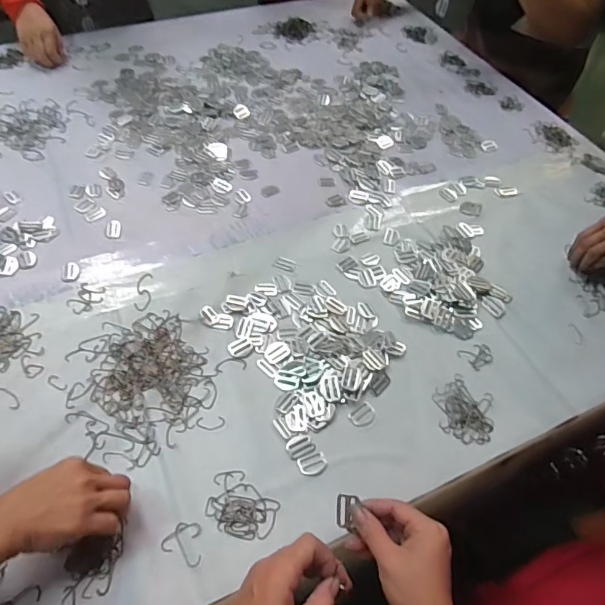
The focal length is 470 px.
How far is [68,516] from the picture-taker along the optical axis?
0.404 metres

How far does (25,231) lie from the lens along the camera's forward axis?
737mm

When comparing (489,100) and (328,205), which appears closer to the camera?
(328,205)

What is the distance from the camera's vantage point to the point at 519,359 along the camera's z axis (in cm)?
64.4

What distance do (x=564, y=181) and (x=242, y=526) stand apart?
83.7 cm

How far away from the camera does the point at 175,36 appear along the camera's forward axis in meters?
1.195

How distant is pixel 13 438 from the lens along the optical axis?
524mm

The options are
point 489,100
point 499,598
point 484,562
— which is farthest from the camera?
point 489,100

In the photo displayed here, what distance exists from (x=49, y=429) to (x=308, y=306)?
36.4 centimetres

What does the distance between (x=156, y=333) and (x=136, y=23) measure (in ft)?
3.316

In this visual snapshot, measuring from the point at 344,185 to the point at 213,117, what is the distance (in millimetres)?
322

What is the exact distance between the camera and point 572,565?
2.098 ft

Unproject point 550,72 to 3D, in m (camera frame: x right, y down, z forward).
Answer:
(0.619, -0.572, 1.212)

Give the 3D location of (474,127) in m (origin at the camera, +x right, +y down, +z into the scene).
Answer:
(0.355, -0.360, 0.995)

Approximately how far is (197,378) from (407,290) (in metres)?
0.330

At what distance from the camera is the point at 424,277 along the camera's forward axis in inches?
27.90

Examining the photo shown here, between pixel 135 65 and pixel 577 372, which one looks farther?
pixel 135 65

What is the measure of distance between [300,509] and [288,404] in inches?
4.93

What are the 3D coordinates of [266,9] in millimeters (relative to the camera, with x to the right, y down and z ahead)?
(-100, -782, 1297)

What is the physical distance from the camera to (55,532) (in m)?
0.398

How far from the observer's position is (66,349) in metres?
0.604

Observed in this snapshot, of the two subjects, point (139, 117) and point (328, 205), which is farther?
point (139, 117)

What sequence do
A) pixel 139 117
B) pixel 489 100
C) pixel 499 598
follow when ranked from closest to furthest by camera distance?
pixel 499 598
pixel 139 117
pixel 489 100
